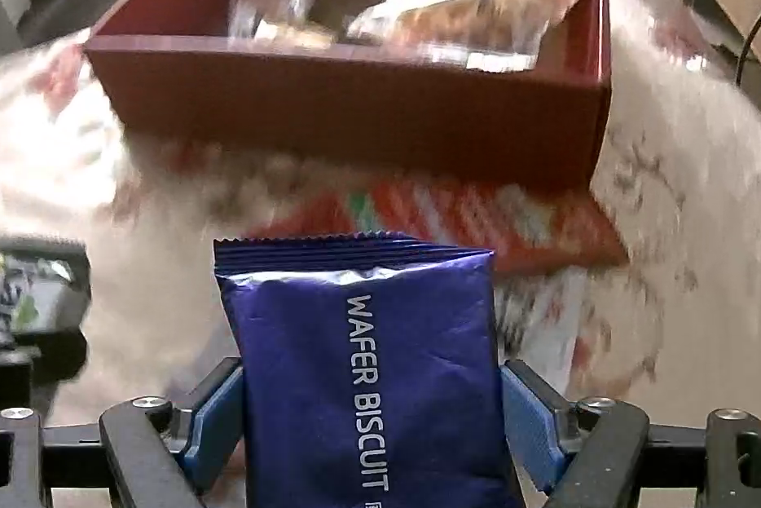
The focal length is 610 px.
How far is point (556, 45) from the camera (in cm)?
30.0
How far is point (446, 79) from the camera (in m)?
0.253
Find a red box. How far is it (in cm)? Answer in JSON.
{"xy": [356, 91], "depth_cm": 27.4}
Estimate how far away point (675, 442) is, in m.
0.082
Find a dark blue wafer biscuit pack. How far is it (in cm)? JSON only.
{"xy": [368, 386], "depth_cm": 12.3}
